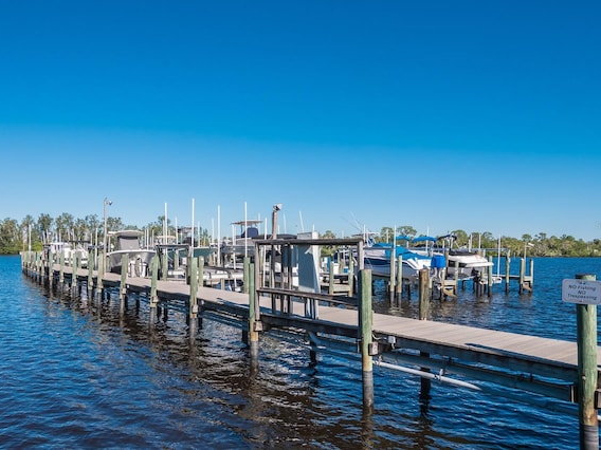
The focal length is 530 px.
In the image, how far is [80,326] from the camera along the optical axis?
852 inches

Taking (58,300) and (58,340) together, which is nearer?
(58,340)

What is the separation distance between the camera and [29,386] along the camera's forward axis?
13.0 metres

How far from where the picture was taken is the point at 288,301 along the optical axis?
40.8 ft

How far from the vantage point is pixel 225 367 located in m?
14.7

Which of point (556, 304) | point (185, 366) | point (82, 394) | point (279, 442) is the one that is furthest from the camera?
point (556, 304)

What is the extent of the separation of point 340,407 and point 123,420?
4426mm

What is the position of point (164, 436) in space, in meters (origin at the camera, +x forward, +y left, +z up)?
(9.78, 2.51, -3.91)

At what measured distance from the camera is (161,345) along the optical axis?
17.5 meters

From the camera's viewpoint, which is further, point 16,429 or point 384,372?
point 384,372

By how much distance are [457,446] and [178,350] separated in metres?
10.0

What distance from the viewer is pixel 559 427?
34.3 ft

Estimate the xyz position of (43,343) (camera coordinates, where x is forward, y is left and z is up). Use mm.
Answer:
(18321, 8867, -4116)

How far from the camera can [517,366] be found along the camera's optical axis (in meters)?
8.04

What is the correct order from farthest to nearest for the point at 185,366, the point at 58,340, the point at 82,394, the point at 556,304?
1. the point at 556,304
2. the point at 58,340
3. the point at 185,366
4. the point at 82,394

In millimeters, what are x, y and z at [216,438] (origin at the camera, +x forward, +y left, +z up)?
(9631, 1525, -3886)

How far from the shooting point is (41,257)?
46427mm

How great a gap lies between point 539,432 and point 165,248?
26777 millimetres

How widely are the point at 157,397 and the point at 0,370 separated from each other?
18.3 ft

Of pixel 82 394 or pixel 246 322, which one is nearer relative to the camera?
pixel 82 394

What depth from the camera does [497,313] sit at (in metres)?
27.6

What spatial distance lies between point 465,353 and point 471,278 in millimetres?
31839

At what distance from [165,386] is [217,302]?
151 inches
